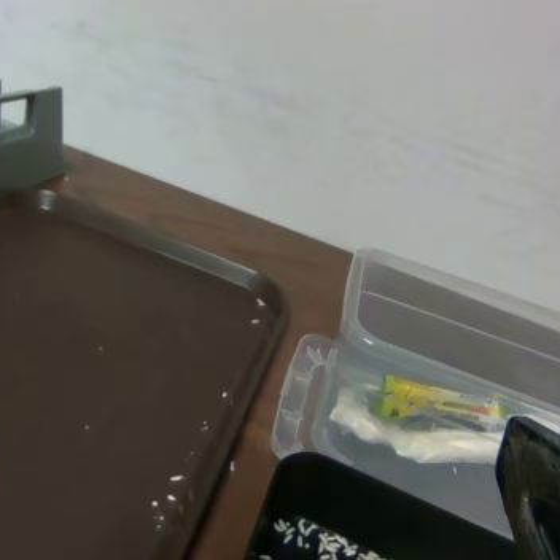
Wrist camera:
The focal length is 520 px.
| the brown tray at column 48, row 320 left/right of gripper | Left |
| the brown tray at column 48, row 320 distance from viewpoint | 37 cm |
